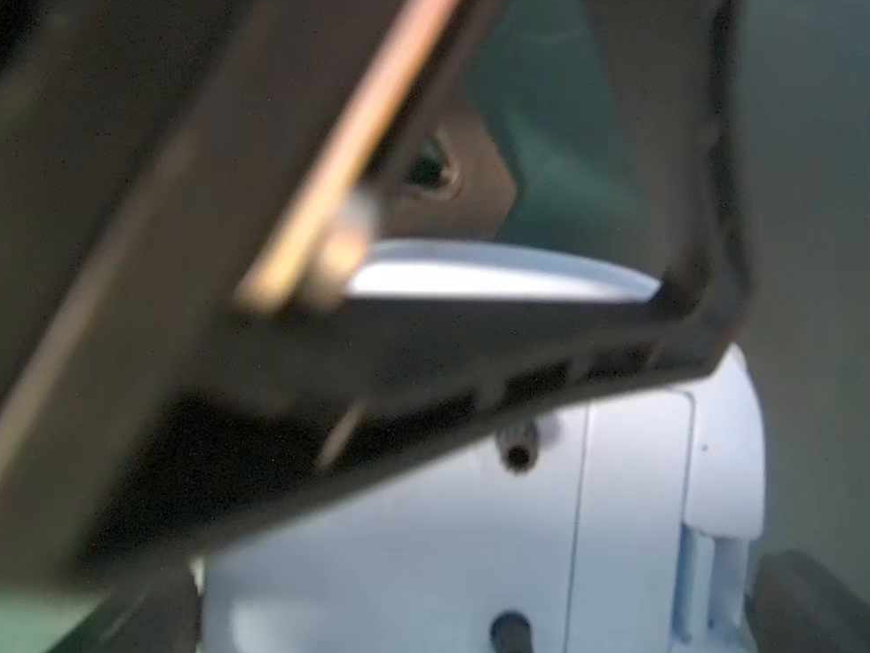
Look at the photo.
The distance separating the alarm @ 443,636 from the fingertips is one centimetre.
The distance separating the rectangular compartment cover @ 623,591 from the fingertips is two centimetres.
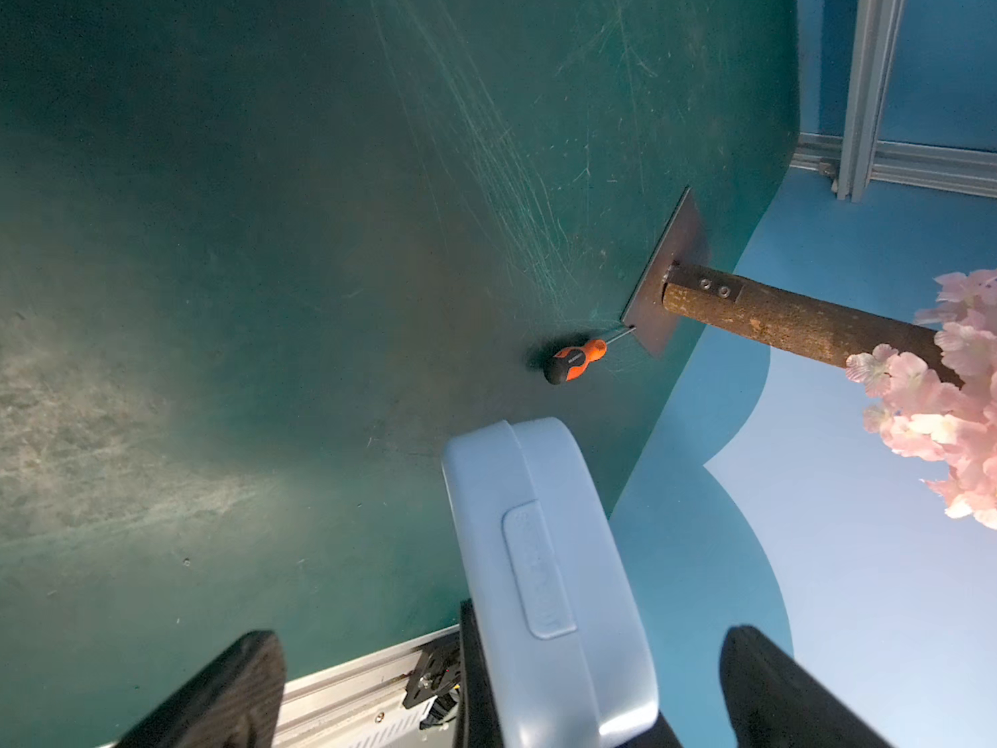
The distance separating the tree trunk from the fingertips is forty-two centimetres.
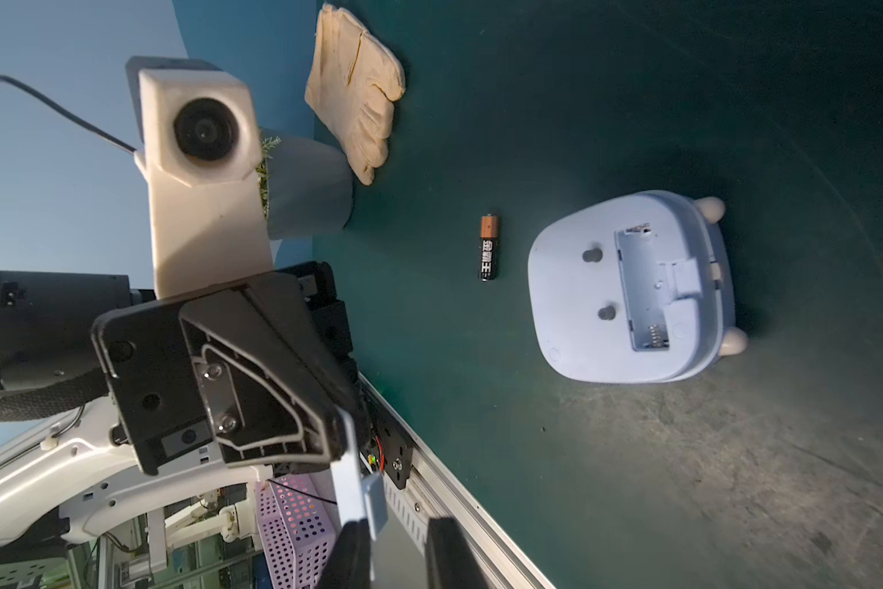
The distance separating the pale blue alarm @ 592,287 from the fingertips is seventeen centimetres.
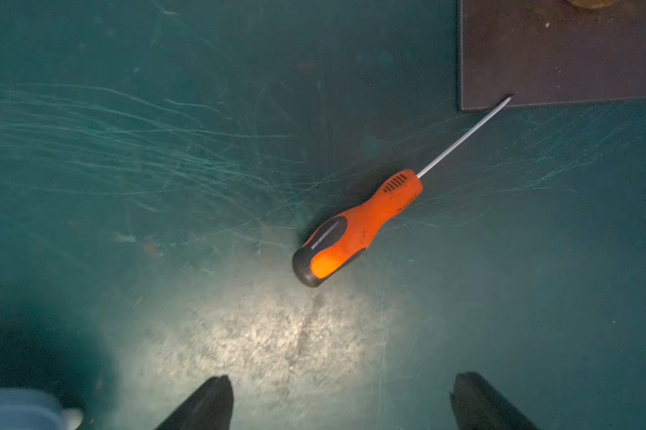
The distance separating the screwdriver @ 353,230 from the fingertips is eight centimetres.
